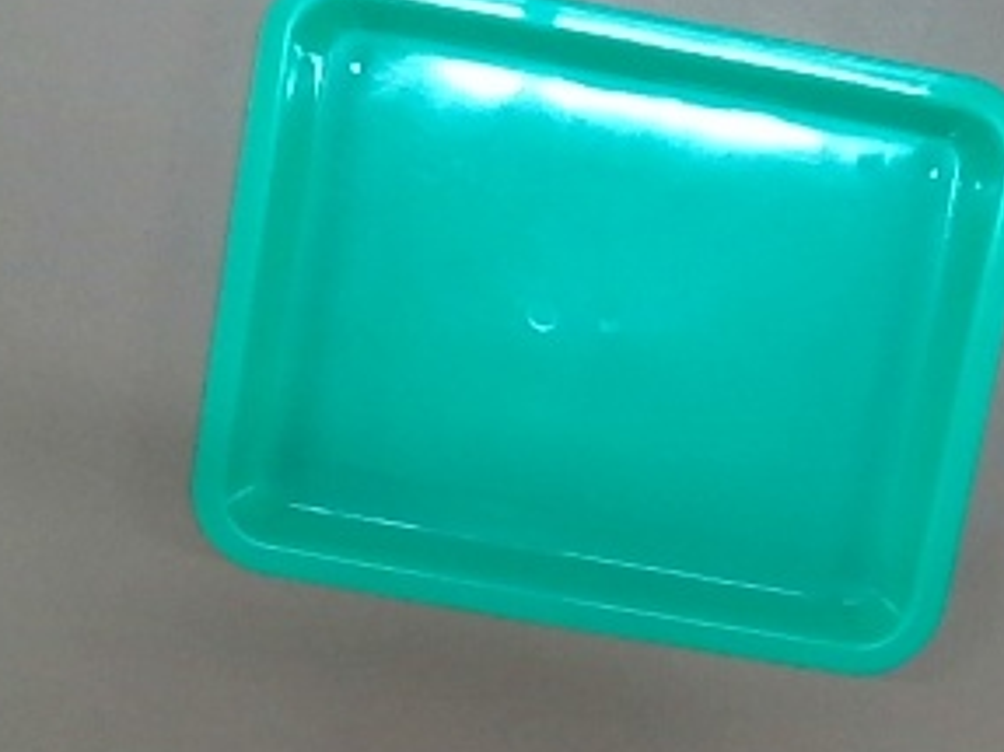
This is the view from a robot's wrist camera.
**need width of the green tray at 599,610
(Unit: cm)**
33.3 centimetres

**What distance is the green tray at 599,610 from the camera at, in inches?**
23.4 inches

